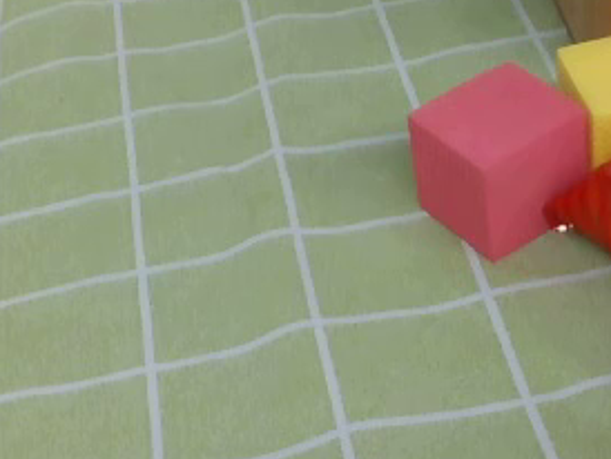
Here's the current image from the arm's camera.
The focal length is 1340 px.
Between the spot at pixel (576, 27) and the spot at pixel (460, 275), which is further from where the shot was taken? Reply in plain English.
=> The spot at pixel (576, 27) is further.
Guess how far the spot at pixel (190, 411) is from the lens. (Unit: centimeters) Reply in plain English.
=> The spot at pixel (190, 411) sits about 36.3cm away.
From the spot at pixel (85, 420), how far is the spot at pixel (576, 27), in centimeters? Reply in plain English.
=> 21.0cm
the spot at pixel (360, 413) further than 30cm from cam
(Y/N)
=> Y
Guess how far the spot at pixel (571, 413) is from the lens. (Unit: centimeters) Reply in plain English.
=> Close to 34.3cm.
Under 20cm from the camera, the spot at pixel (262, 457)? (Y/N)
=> N
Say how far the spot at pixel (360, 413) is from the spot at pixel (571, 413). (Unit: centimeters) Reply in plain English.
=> I get 5.5cm.
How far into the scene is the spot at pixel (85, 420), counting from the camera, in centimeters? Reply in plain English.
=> Looks like 36.7cm.
